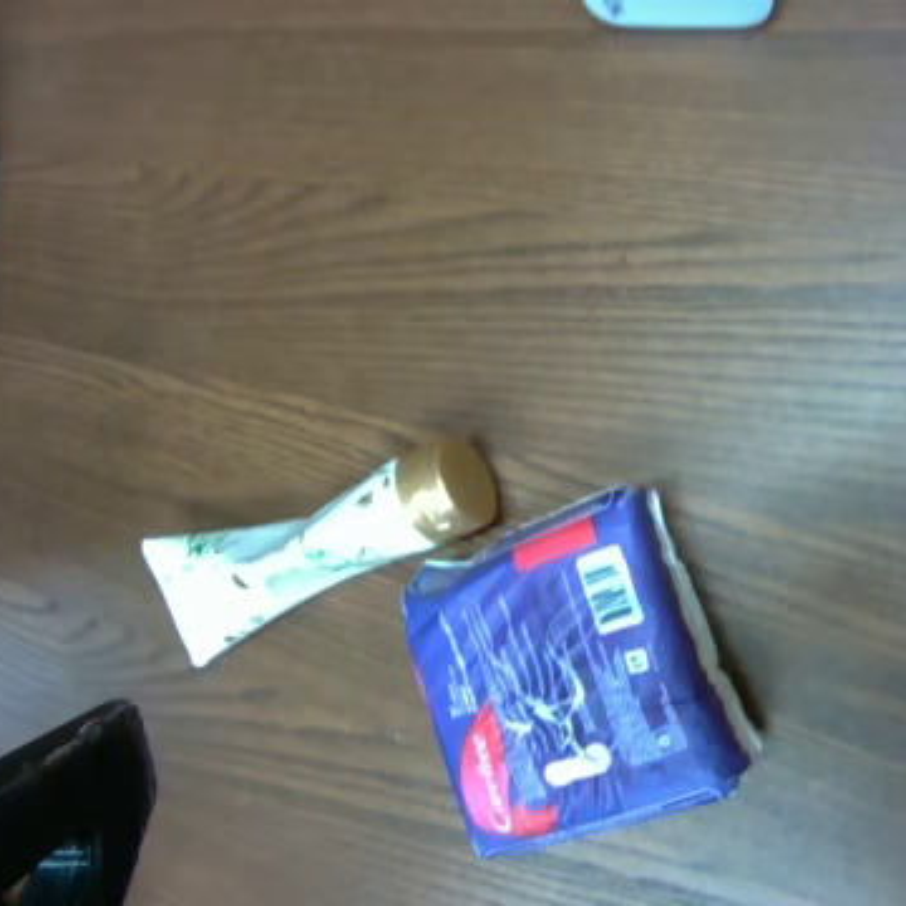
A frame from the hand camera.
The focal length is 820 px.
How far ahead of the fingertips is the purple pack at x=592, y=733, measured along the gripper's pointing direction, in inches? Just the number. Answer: 7.1
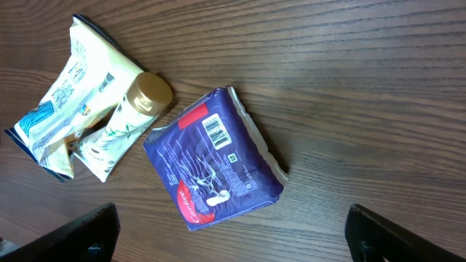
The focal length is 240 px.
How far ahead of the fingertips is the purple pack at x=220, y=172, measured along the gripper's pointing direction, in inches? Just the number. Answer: 5.1
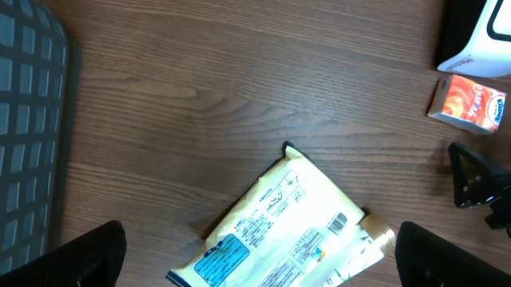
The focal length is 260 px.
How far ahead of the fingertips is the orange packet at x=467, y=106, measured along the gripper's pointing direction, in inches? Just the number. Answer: 9.2
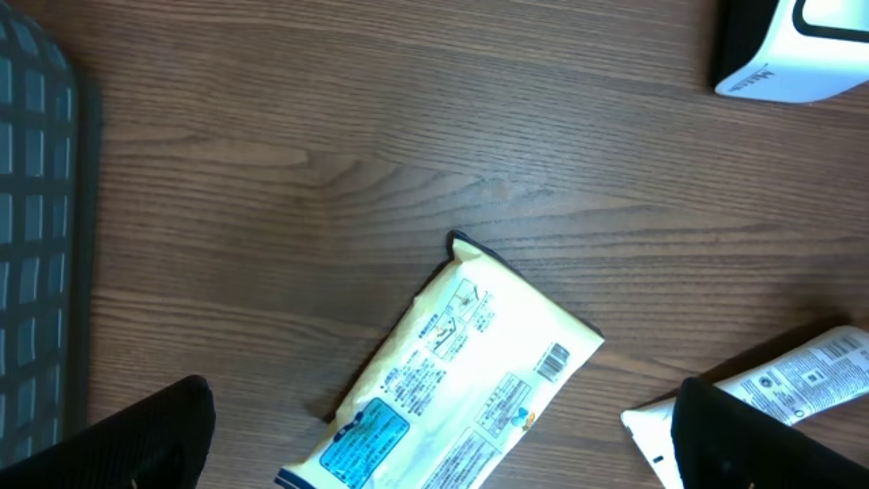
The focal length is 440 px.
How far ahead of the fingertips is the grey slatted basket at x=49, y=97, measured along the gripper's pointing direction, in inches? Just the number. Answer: 7.7
